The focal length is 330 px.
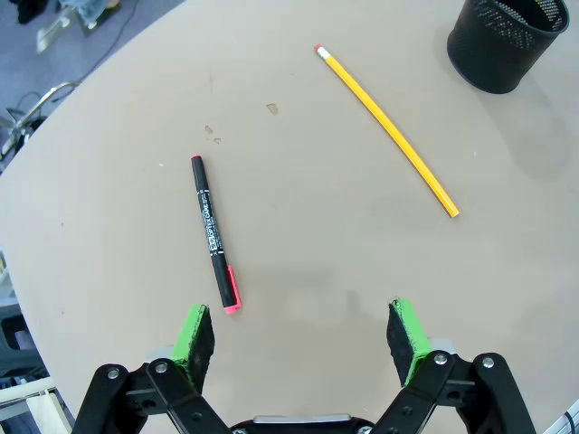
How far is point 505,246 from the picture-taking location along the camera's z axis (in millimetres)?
225

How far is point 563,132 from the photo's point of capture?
0.735 ft

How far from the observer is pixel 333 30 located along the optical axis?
0.27 m

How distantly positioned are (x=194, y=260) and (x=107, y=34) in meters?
1.87

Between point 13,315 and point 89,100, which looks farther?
point 13,315

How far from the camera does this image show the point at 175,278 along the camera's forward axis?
26.4cm

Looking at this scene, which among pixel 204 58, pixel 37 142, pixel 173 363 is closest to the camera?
pixel 173 363

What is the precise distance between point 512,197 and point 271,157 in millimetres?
205

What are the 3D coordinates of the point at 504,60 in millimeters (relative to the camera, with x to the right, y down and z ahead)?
(167, -125, 193)

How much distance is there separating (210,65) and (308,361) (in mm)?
276

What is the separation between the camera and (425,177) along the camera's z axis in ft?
0.78

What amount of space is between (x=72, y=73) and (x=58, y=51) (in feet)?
1.09

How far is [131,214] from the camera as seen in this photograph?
0.911 ft

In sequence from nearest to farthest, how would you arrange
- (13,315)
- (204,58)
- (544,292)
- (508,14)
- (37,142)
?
1. (508,14)
2. (544,292)
3. (204,58)
4. (37,142)
5. (13,315)

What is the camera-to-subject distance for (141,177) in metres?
0.28

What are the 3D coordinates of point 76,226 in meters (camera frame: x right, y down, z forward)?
(-0.217, 0.005, 0.287)

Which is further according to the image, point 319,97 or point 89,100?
point 89,100

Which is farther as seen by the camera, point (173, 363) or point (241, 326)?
point (241, 326)

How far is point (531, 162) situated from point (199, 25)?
1.138 ft

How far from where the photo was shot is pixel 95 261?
0.28 m

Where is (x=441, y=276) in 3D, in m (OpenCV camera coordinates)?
(0.118, 0.042, 0.232)

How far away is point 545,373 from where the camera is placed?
20.4 centimetres

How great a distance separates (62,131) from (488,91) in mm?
444
